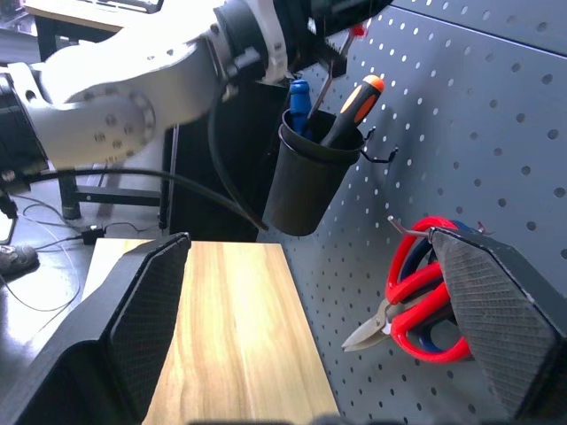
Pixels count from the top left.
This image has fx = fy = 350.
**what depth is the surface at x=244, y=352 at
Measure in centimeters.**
41.9 cm.

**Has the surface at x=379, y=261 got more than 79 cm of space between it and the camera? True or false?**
False.

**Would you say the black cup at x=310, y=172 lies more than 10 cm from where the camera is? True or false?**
True.

